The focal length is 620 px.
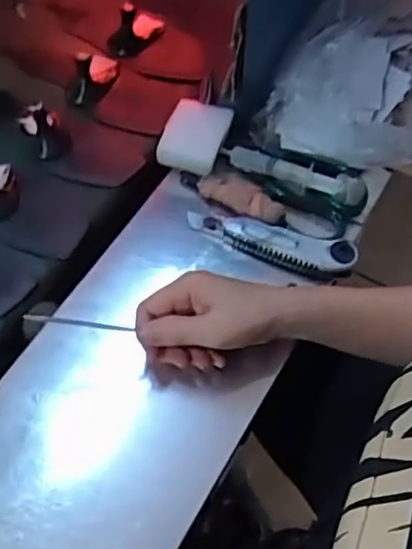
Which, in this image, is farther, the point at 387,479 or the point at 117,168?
the point at 117,168

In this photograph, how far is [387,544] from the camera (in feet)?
0.942

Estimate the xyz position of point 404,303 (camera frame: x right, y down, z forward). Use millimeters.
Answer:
(163, 24, 498)

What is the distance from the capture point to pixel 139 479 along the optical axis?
49.2 centimetres

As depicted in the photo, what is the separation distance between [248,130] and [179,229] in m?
0.132

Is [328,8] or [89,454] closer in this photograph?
[89,454]

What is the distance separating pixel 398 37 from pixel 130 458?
1.780 ft

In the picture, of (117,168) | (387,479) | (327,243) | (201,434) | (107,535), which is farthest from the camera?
(117,168)

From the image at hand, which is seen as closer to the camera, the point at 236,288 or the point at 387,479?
the point at 387,479

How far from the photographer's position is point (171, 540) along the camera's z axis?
0.464 m

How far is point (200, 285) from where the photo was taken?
499 millimetres

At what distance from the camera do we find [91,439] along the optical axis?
1.662ft

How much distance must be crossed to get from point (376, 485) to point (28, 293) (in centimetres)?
37.3

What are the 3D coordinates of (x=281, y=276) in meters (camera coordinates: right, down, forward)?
(0.070, 0.002, 0.574)

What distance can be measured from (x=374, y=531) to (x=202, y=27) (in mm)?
518

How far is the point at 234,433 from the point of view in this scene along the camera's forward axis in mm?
511

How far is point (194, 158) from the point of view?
0.641 m

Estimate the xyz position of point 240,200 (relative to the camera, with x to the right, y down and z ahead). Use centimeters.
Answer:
(3.4, -7.1, 60.0)

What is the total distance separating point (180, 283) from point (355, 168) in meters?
0.243

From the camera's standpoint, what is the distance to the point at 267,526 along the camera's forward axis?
0.977m

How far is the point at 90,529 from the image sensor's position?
46.5 centimetres

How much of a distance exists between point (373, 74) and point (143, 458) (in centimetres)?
45.6

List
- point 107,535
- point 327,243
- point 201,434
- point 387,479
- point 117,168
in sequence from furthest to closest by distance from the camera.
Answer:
point 117,168 > point 327,243 > point 201,434 > point 107,535 > point 387,479
